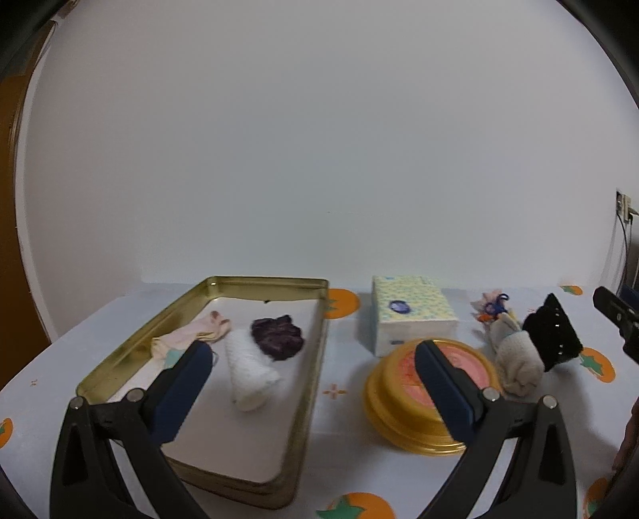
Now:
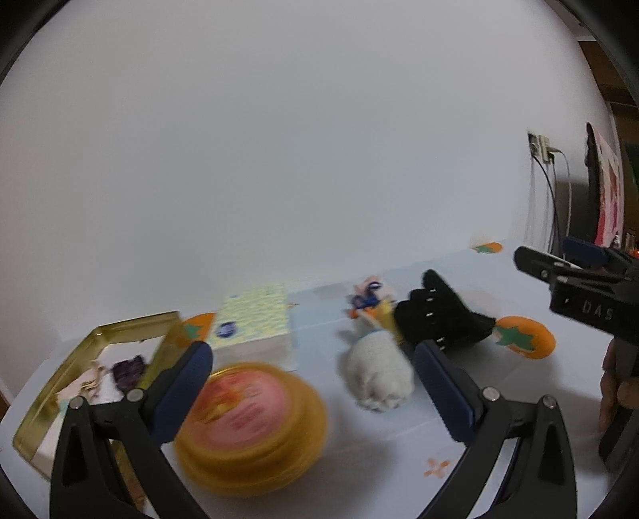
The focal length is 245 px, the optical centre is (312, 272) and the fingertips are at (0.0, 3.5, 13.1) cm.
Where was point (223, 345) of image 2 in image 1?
[403, 320]
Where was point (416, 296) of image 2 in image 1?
[545, 310]
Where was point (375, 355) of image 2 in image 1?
[522, 349]
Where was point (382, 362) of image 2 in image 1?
[528, 355]
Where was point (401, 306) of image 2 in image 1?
[531, 317]
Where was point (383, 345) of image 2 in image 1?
[528, 342]
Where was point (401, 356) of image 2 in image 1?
[538, 354]
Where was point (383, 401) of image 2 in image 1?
[522, 387]
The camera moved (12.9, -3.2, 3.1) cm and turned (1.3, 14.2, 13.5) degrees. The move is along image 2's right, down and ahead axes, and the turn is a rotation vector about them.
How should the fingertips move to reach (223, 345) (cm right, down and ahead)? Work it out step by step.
Match in image 1: (403, 320)
Lens distortion: too large to triangulate
Depth by eye ~ 22.1 cm
Right of the camera ~ -8.7 cm
Down from the camera ~ 7.1 cm
Offset = (right, down, depth) - fingertips = (-8.7, 7.1, 22.1) - (0.0, 3.5, 13.1) = (-8.7, 3.6, 9.0) cm
Would the fingertips close on that exact spot? no
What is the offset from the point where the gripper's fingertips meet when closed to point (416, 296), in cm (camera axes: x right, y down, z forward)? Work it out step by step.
Match in image 1: (545, 310)
Lens distortion: too large to triangulate
Depth by eye ~ 21.4 cm
Right of the camera ~ 9.7 cm
Down from the camera ~ 2.2 cm
Offset = (right, down, depth) - fingertips = (9.7, 2.2, 21.4) - (0.0, 3.5, 13.1) = (9.7, -1.3, 8.3) cm
Would the fingertips close on that exact spot? no
